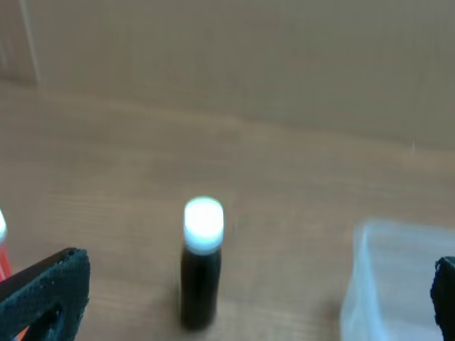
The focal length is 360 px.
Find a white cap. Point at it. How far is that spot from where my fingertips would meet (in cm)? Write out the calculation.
Where the fingertips would meet: at (257, 270), depth: about 9.5 cm
White cap: at (203, 209), depth: about 27.3 cm
Ahead = object depth - fingertip depth = 27.3 - 9.5 = 17.8 cm
Right of the fingertips: about -4.2 cm
Down from the fingertips: about 1.7 cm
Total distance = sqrt(ahead^2 + right^2 + down^2) = sqrt(17.8^2 + (-4.2)^2 + 1.7^2) = 18.4 cm
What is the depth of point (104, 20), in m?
0.582
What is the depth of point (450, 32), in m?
0.556
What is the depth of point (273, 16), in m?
0.561
